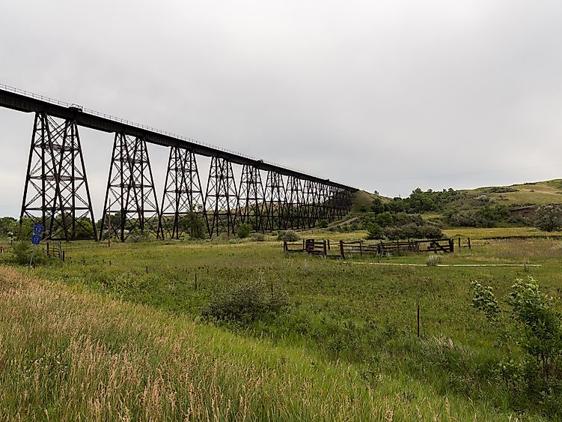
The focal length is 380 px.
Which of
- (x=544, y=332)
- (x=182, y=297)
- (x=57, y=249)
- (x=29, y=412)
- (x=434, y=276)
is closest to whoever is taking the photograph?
(x=29, y=412)

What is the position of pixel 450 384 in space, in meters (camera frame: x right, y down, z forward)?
(2.65, 2.72, 6.09)

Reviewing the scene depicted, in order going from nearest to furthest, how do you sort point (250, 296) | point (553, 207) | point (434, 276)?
point (250, 296), point (434, 276), point (553, 207)

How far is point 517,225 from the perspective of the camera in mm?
71507

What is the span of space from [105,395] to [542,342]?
611 centimetres

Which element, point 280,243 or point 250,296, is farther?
point 280,243

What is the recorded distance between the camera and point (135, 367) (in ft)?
13.4

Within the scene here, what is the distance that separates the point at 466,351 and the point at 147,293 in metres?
9.76

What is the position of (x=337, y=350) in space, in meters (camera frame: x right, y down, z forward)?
(1.11, 2.73, 7.53)

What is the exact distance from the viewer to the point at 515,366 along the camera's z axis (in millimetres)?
6044

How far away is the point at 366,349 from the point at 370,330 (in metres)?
1.02

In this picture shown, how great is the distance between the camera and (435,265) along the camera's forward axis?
1974cm

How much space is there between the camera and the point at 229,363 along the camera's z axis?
4.62 metres

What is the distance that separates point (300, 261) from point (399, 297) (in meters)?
11.3

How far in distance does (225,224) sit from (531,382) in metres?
74.8

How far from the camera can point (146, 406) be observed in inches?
134

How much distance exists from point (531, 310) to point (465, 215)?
7691 centimetres

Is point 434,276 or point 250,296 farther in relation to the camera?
point 434,276

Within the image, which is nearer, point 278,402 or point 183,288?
point 278,402

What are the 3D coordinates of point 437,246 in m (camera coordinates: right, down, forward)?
(10.95, 2.53, 27.15)

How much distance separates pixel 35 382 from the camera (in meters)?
3.73

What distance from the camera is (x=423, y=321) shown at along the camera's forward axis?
365 inches

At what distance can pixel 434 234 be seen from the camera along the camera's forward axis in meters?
41.4
